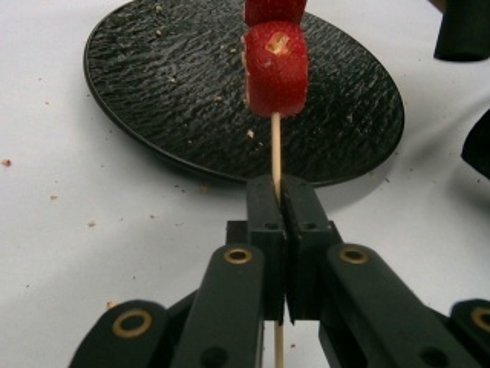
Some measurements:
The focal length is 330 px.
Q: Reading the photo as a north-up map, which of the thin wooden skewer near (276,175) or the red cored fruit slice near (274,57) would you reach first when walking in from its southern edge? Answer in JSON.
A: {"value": "the thin wooden skewer"}
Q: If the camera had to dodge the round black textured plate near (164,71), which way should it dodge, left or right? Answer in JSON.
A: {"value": "right"}
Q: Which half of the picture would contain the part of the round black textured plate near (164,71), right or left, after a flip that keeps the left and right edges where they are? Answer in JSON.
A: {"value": "left"}
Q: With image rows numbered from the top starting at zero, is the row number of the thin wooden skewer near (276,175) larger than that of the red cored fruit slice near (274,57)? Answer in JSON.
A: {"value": "yes"}
